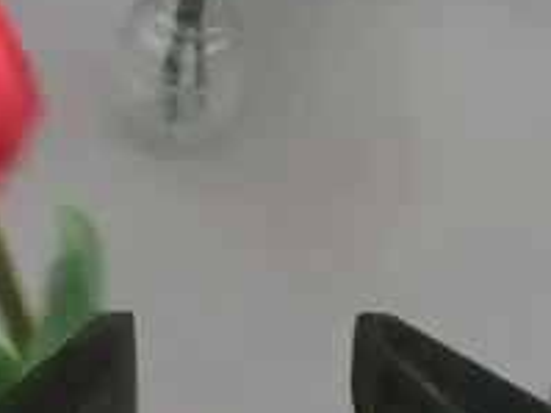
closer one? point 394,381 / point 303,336 point 394,381
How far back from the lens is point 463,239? 528 mm
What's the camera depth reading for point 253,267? 480 mm
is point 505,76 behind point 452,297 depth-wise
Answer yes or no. yes
